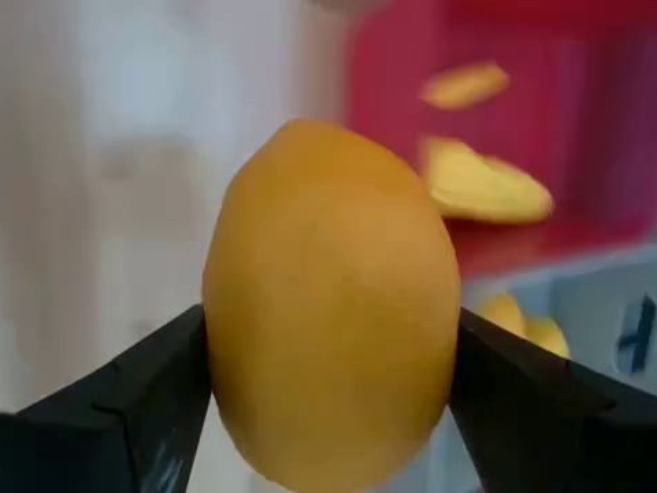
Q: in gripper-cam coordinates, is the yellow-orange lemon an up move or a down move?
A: up
